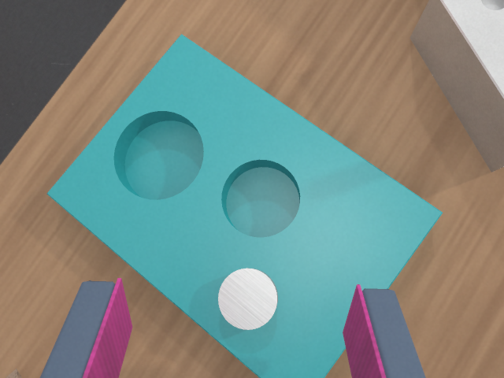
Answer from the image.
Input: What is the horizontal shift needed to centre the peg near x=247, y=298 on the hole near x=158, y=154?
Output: 6.8 cm
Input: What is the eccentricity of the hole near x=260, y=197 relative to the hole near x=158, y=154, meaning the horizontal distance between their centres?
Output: 4.6 cm
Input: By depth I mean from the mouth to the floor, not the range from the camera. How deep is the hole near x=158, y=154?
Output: 1.1 cm
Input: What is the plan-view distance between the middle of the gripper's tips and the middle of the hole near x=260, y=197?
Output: 3.9 cm
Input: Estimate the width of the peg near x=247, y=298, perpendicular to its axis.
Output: 2.1 cm
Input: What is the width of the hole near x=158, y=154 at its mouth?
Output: 3.8 cm
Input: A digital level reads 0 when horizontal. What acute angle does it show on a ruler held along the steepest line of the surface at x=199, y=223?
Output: 0°
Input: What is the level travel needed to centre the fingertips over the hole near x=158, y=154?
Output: 6.9 cm
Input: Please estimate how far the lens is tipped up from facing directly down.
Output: 13°
